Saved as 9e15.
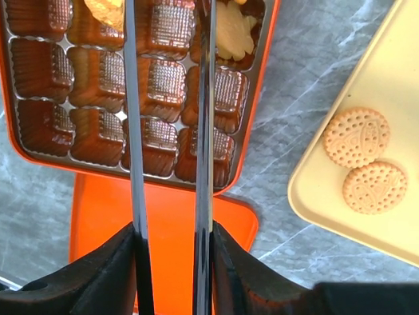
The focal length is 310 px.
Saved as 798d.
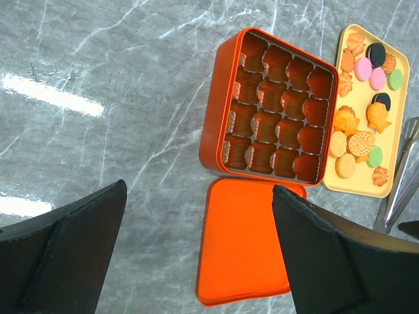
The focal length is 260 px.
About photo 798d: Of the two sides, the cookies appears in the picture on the right.
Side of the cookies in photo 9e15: right.
